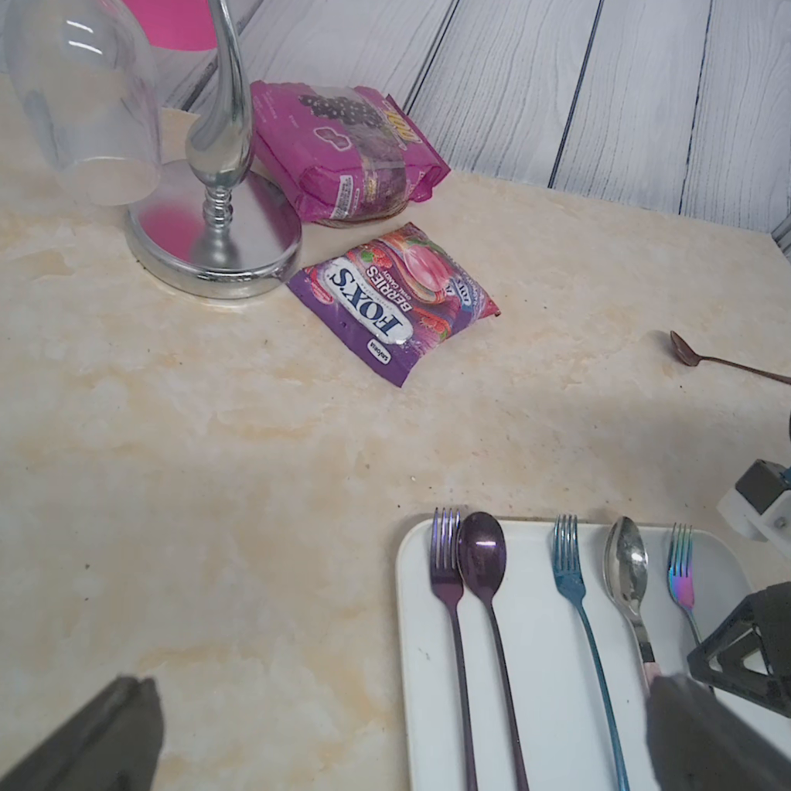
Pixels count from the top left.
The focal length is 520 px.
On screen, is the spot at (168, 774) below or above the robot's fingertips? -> In the shot, the spot at (168, 774) is below the robot's fingertips.
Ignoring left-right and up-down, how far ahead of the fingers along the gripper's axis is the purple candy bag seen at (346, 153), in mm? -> 422 mm ahead.
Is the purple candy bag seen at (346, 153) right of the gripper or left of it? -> I'm going with left.
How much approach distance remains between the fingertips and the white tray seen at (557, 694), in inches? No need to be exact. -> 6 in more.
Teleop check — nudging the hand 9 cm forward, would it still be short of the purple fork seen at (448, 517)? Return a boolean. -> True
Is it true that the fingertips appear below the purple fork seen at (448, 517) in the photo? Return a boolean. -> True.
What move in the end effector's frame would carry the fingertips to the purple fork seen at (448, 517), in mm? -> Move the gripper 48 mm right, 153 mm down and 222 mm forward.
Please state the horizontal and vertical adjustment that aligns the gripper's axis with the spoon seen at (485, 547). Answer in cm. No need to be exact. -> The alignment correction needed for the spoon seen at (485, 547) in the end effector's frame is 7 cm right and 16 cm down.
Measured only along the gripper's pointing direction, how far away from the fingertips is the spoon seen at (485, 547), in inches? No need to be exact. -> 8 in along the approach axis.
